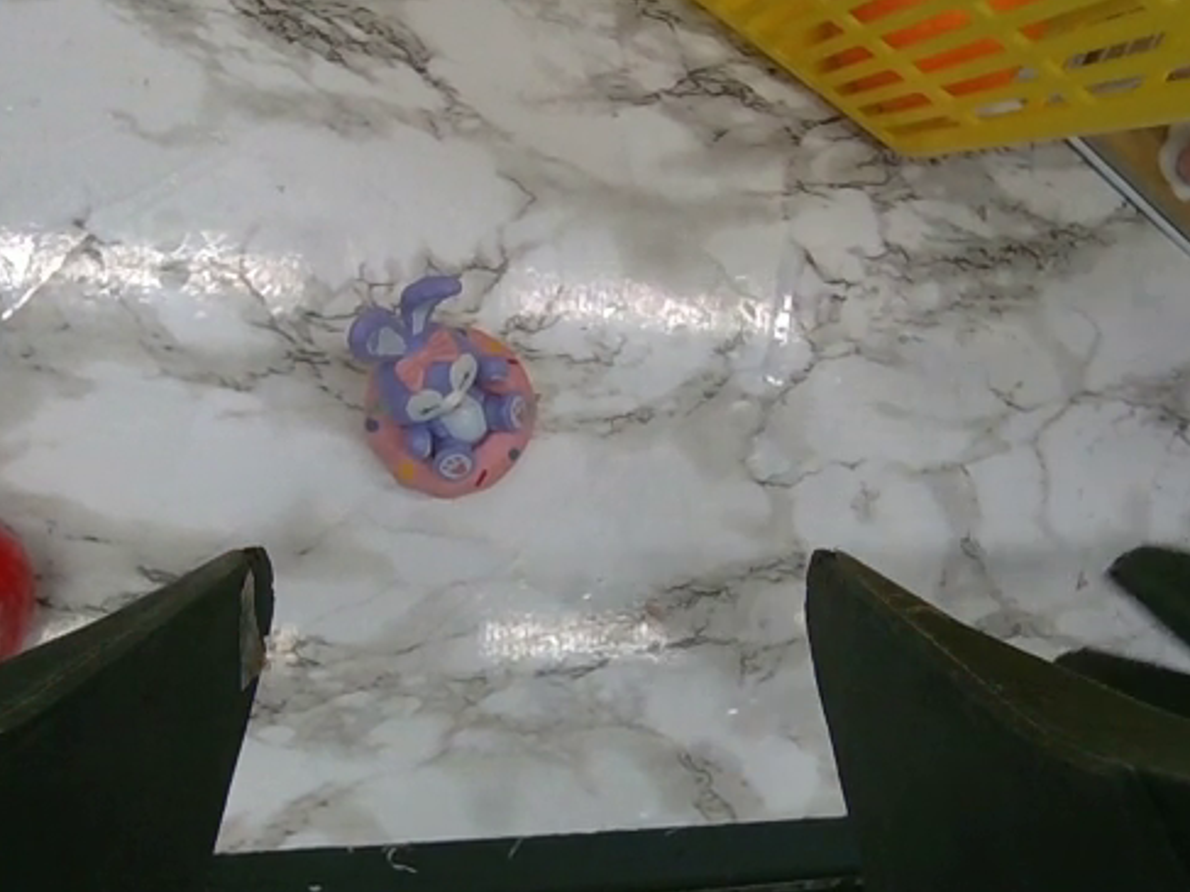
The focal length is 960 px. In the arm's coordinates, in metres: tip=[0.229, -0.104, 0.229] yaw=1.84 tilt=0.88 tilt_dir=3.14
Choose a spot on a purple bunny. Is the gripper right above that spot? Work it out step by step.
Purple bunny: pixel (441, 389)
Going straight down, the gripper lands at: (374, 483)
Offset right in the image ≈ 0.017 m
Offset up in the image ≈ 0.034 m
Image right, in the arm's axes = (cos(yaw), sin(yaw)) = (cos(1.84), sin(1.84)) = (-0.266, 0.964)
Image up, in the arm's axes = (-sin(yaw), cos(yaw)) = (-0.964, -0.266)
Move = offset right × image right + offset up × image up = 0.017 × (-0.266, 0.964) + 0.034 × (-0.964, -0.266) = (-0.037, 0.007) m
Goal = tip + move = (0.229, -0.104) + (-0.037, 0.007) = (0.192, -0.097) m
Length of the move = √((-0.037)² + 0.007²) = 0.038 m
Lined up (within 0.02 m)? 0.038 ≥ 0.02, so no
